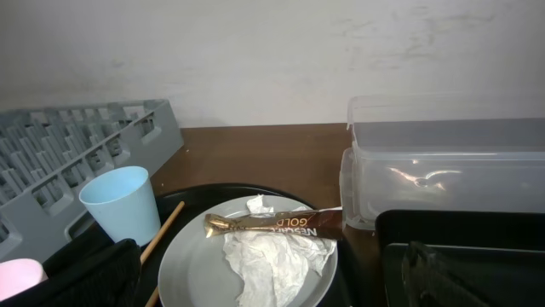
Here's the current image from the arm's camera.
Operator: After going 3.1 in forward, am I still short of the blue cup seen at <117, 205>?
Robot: Yes.
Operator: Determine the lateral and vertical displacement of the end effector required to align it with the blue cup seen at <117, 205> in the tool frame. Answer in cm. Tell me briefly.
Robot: The gripper should go 16.7 cm left and 10.4 cm down.
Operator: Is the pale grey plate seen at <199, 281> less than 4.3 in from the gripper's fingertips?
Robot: No.
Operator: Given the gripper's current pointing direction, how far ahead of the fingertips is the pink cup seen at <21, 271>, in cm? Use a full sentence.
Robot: Along where the gripper points, the separation between its tips and the pink cup seen at <21, 271> is 9.4 cm.
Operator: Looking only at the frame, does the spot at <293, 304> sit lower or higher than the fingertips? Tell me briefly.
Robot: In the frame, the spot at <293, 304> appears lower than the fingertips.
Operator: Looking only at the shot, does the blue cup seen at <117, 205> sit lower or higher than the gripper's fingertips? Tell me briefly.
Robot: The blue cup seen at <117, 205> is higher in the shot.
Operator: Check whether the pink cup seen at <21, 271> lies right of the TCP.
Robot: No.
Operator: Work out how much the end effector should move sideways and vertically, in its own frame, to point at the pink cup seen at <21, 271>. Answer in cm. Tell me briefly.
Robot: Move 20.8 cm left and 11.4 cm down.
